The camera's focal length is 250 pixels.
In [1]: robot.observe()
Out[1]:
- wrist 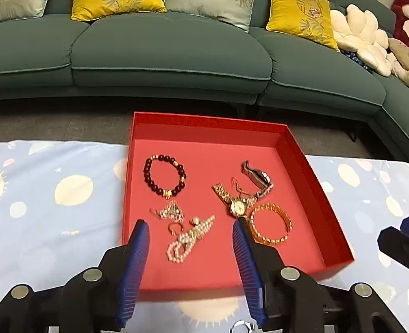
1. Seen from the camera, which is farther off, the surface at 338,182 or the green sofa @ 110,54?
the green sofa @ 110,54
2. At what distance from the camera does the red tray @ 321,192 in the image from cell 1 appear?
29.9 centimeters
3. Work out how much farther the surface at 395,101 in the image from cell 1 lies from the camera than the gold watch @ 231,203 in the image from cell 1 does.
65.5 centimeters
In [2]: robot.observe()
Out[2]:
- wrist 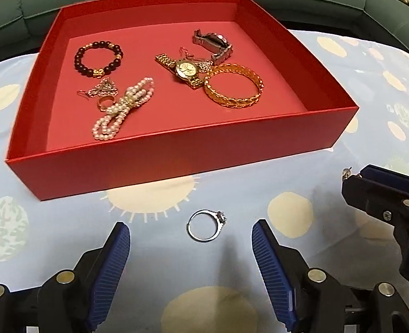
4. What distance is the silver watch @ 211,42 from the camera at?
26.0 centimeters
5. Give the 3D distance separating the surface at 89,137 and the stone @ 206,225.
11.2 centimeters
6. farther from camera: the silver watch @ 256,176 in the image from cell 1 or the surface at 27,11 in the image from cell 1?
the surface at 27,11 in the image from cell 1
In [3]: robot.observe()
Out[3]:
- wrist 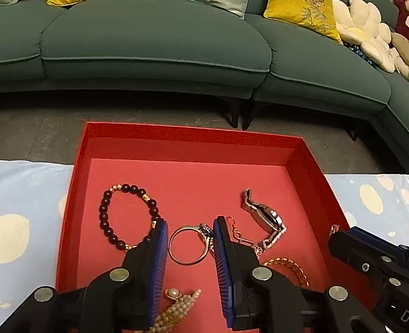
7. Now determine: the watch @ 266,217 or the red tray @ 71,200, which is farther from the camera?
the watch
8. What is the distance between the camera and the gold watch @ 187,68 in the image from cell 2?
22.4 centimeters
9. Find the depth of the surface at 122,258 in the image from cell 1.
8.7 centimeters
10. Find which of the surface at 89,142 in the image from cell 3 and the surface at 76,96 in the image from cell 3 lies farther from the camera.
the surface at 76,96 in the image from cell 3
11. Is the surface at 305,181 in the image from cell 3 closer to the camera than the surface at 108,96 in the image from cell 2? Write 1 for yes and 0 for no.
0
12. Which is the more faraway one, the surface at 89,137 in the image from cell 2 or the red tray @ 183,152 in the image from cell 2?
the surface at 89,137 in the image from cell 2
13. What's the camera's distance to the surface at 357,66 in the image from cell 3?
86.9 centimeters
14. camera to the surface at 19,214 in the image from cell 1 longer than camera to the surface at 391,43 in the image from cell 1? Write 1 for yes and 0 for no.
0
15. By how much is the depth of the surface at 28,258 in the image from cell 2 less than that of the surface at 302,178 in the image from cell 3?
15.2 centimeters
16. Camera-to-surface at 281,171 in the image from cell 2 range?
18.3 centimeters
